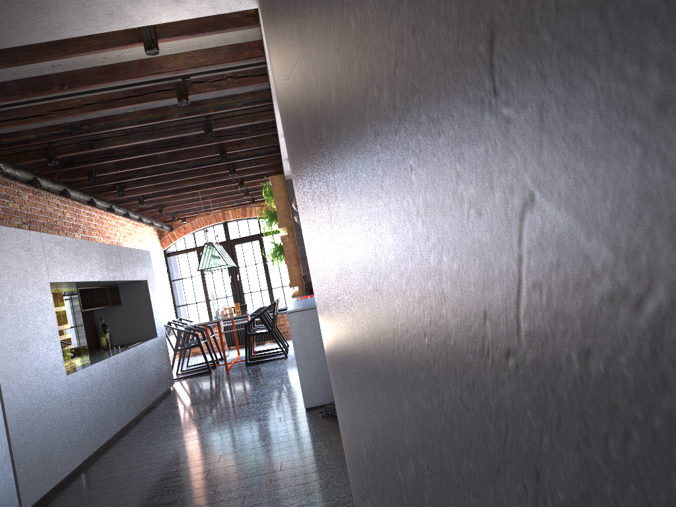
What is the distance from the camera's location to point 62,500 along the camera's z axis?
370 centimetres

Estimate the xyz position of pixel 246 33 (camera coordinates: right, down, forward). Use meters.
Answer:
(-0.60, -1.46, 3.82)

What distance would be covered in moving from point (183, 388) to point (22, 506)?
12.8 feet

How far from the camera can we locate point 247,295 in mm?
47836

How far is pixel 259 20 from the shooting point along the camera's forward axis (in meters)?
3.44

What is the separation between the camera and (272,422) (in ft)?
15.4

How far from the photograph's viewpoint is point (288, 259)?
801 centimetres

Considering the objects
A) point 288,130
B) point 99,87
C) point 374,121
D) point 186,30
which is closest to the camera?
point 374,121

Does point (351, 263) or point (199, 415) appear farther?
point (199, 415)

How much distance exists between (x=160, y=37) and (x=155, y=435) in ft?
10.8

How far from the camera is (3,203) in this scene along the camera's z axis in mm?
5427

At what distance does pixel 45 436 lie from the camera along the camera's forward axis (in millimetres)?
3899

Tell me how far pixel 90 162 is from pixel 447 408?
20.6 ft

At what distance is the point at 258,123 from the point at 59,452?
3.52 meters

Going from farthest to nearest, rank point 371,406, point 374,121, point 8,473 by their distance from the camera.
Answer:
point 8,473 > point 371,406 > point 374,121

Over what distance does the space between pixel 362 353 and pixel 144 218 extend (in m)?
9.41

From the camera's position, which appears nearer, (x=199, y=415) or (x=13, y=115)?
(x=13, y=115)

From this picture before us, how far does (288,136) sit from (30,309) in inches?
114

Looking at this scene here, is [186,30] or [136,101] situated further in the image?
[136,101]

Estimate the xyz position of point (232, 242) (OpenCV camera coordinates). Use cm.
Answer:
(-205, -28, 1134)

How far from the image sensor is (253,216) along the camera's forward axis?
36.4 feet

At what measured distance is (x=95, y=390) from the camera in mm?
4913

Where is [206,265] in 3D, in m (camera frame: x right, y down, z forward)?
(-1.91, 0.12, 8.55)
